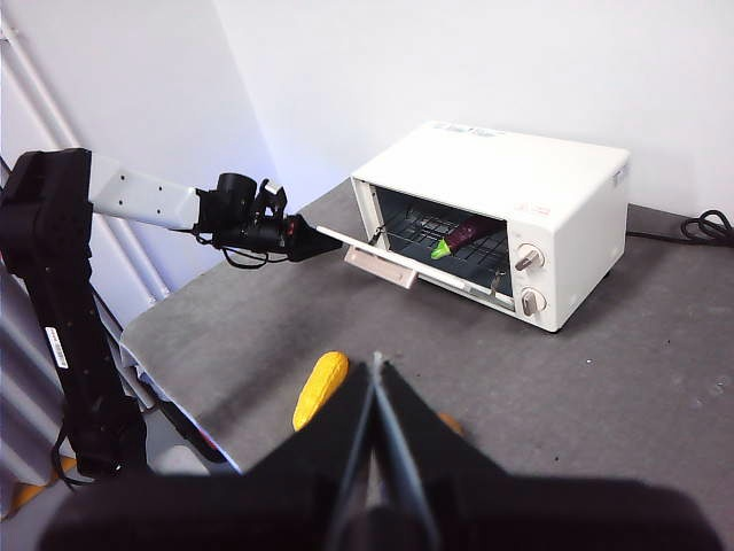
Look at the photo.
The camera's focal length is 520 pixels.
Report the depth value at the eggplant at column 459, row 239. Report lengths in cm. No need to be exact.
About 74 centimeters.

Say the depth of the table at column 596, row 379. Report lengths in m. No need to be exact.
0.67 meters or so.

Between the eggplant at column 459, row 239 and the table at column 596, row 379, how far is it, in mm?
~259 millimeters

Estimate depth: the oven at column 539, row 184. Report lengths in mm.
Approximately 683 millimeters.

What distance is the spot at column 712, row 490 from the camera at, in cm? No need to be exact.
Maybe 54 centimeters.

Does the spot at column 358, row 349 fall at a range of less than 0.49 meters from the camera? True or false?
False.

